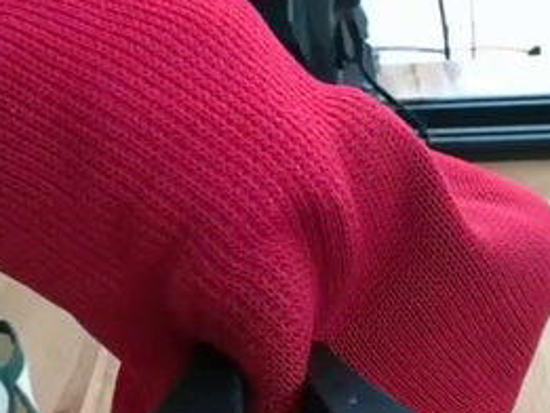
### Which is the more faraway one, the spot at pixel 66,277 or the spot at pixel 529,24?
The spot at pixel 529,24

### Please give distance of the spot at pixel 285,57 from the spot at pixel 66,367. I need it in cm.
Around 35.0 centimeters

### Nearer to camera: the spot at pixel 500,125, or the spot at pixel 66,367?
The spot at pixel 66,367

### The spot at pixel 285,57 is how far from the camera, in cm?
Around 11.1 centimeters

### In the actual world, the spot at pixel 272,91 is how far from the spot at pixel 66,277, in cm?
Around 4.1 centimeters

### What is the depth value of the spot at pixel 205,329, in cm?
Around 9.2 centimeters

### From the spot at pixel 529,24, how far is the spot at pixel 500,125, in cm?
Around 250.7 centimeters

